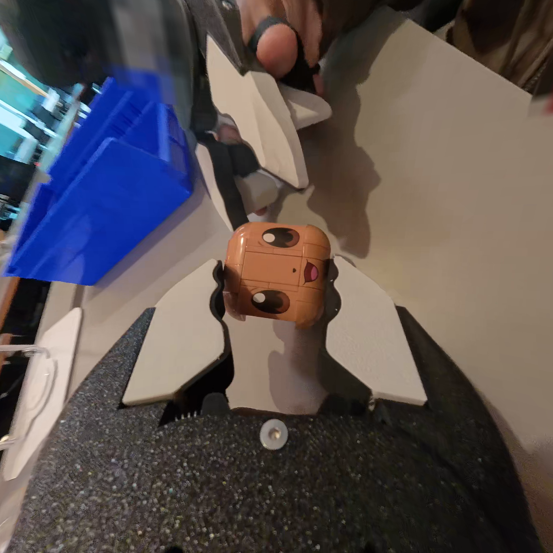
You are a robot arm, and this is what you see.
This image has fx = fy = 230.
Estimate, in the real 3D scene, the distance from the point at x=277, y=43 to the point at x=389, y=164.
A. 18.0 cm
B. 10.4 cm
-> B. 10.4 cm
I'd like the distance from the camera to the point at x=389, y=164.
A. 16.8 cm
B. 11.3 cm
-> A. 16.8 cm
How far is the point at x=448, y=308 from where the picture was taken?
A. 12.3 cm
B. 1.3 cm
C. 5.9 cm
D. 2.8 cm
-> A. 12.3 cm
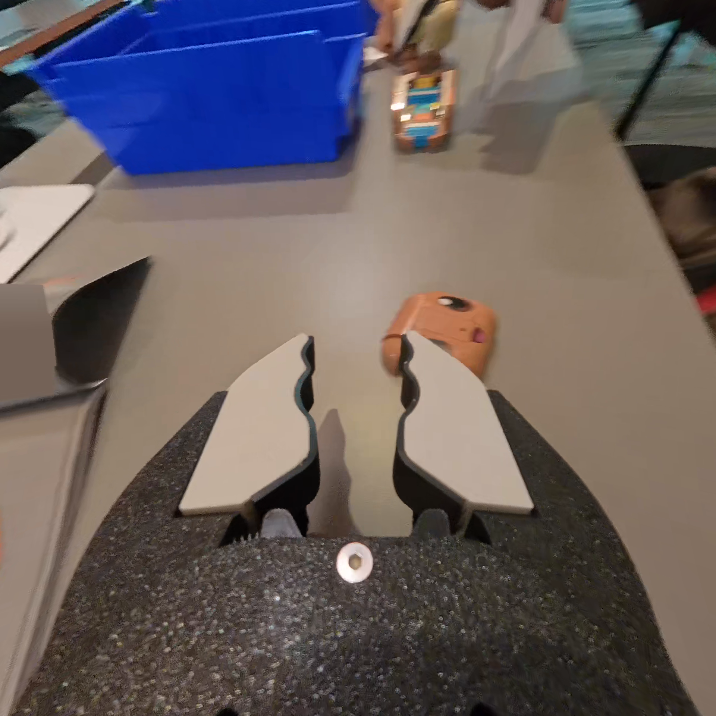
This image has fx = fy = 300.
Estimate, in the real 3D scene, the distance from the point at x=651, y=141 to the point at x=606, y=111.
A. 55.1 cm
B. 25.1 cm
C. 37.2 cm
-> C. 37.2 cm
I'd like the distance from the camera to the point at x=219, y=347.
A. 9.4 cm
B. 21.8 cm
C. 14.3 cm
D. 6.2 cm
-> B. 21.8 cm
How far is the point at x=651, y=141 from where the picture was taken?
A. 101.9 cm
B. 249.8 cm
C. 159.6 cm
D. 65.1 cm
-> C. 159.6 cm
